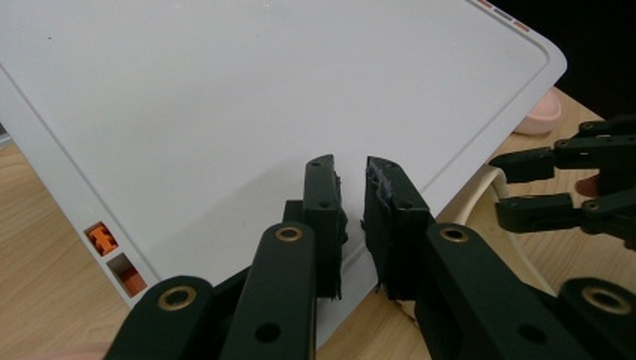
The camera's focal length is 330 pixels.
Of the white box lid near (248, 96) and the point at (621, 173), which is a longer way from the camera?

point at (621, 173)

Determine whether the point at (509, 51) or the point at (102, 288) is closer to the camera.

point at (509, 51)

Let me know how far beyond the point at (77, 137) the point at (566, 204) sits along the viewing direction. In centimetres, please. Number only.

7.3

